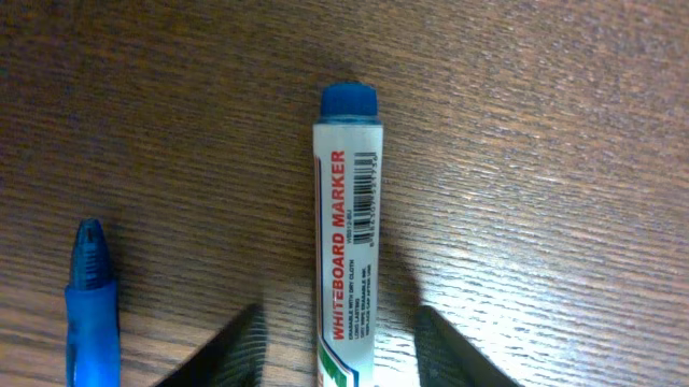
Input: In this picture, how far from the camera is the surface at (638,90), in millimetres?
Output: Roughly 89 mm from the viewpoint.
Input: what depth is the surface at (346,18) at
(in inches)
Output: Approximately 3.3 in.
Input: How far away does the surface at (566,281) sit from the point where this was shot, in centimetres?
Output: Roughly 9.8 cm.
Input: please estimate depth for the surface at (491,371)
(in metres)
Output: About 0.060 m.
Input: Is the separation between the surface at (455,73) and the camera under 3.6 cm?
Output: no
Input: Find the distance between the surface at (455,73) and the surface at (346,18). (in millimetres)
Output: Roughly 30 mm in a straight line.
